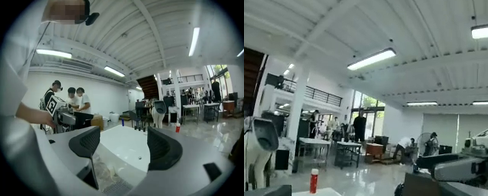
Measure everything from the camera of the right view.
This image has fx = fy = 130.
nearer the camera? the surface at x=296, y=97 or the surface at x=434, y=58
the surface at x=434, y=58

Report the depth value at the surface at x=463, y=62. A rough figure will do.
2.1 m from the camera.

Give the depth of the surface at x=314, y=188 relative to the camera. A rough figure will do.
Estimated at 0.9 m.

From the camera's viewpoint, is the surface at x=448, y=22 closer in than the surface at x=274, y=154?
Yes

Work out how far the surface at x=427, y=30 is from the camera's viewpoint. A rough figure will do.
The camera is 1.9 m from the surface at x=427, y=30.

